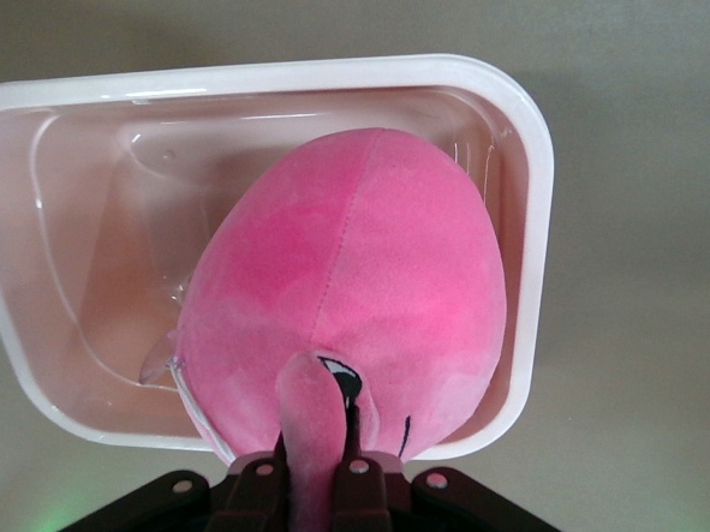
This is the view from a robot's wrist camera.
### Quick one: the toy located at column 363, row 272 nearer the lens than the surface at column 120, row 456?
yes

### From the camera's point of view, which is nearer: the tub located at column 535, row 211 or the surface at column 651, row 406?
the tub located at column 535, row 211

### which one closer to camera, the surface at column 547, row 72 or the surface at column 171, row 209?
the surface at column 547, row 72

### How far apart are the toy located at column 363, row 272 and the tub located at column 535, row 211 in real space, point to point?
around 10.2 cm

